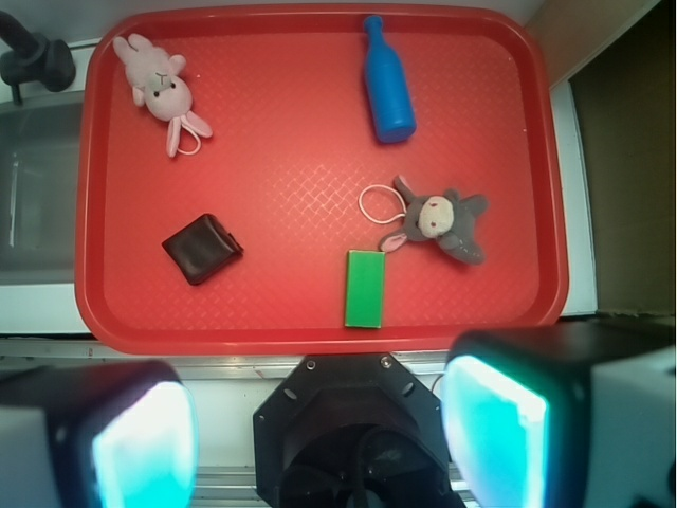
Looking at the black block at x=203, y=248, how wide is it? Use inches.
Approximately 1.9 in.
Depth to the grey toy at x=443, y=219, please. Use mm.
Approximately 263 mm.
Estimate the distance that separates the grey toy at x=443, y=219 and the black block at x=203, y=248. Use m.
Approximately 0.186 m.
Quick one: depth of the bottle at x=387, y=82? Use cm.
Approximately 27.7 cm.
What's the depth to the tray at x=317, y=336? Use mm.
Approximately 278 mm.
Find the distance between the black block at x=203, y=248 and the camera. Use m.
Approximately 0.271 m.
